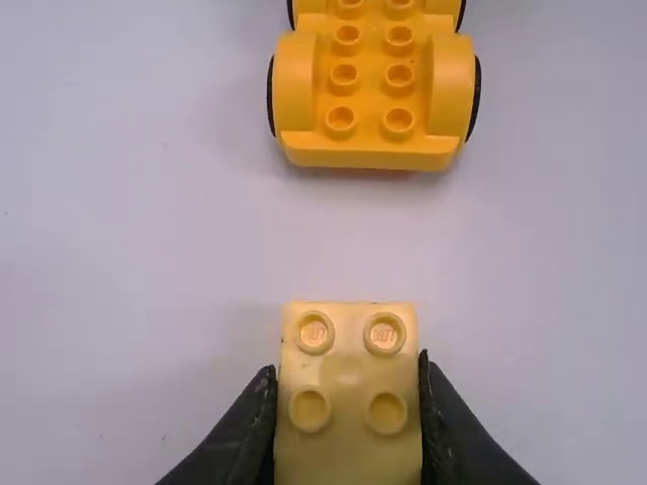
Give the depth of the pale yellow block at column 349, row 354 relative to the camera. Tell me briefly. I'd estimate 9.0 cm.
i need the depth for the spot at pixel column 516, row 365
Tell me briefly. The depth is 10.7 cm.
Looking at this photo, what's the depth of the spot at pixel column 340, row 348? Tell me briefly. 9.1 cm or so.
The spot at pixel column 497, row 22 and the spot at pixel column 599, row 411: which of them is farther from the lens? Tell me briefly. It would be the spot at pixel column 497, row 22.
